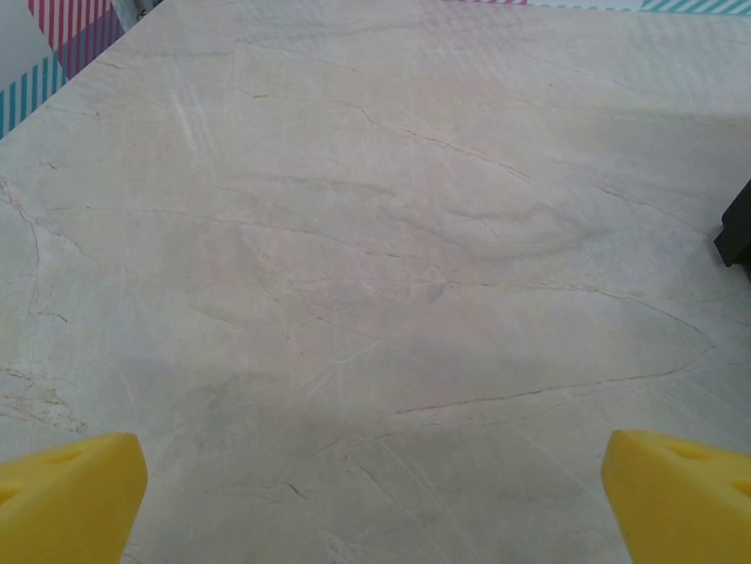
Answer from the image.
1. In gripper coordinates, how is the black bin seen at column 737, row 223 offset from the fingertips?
Right: 14.5 cm, then up: 1.5 cm, then forward: 10.3 cm.
